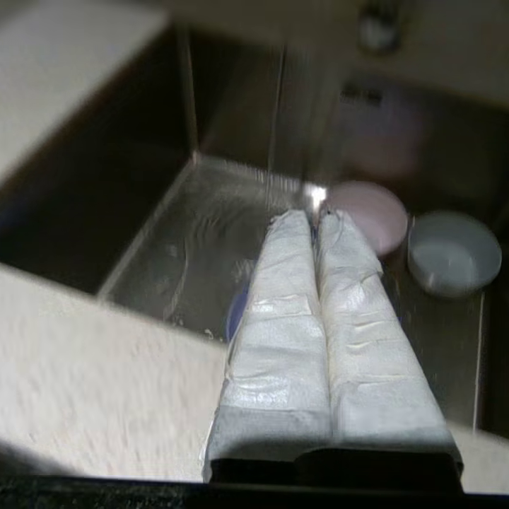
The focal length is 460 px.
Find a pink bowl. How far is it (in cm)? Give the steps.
Pixel: (375, 213)
Edges: (344, 182), (402, 241)
Size in the image = sqrt((402 - 344)^2 + (241 - 182)^2) = 83 px
Real size: about 11.9 cm
Distance from the camera = focal length * real size / size in the image = 460 * 11.9 / 83 = 66.0 cm
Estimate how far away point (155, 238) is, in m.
0.643
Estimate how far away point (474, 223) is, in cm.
62.7
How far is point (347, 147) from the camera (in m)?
0.628
